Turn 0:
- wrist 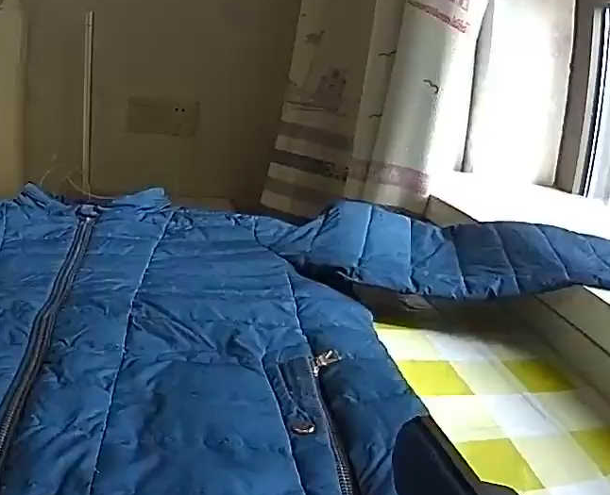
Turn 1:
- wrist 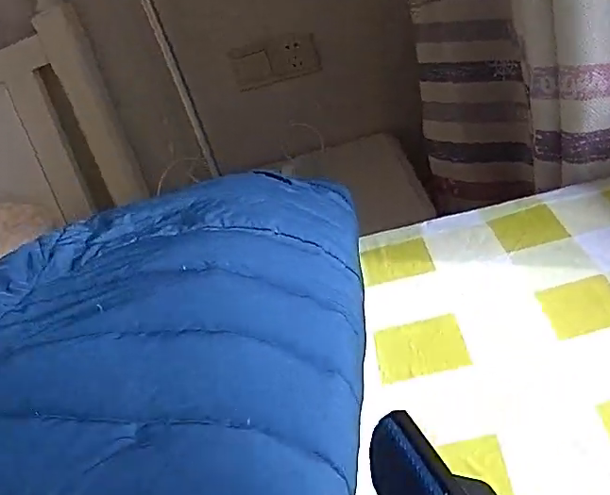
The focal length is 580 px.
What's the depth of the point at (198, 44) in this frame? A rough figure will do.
Its depth is about 1107 millimetres.
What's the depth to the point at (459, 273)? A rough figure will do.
Looks like 432 millimetres.
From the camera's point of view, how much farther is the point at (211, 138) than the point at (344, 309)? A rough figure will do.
By about 867 millimetres.
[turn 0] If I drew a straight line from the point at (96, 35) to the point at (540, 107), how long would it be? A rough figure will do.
My estimate is 1037 millimetres.
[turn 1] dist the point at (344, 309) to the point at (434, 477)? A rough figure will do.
About 228 millimetres, straight-line.
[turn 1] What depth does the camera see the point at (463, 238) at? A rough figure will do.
Estimated at 477 millimetres.
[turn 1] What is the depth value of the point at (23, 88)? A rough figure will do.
Close to 1101 millimetres.
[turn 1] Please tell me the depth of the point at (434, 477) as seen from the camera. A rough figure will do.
Close to 91 millimetres.
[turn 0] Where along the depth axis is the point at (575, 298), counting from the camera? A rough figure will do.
521 millimetres.
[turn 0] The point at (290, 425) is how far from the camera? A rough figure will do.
About 340 millimetres from the camera.
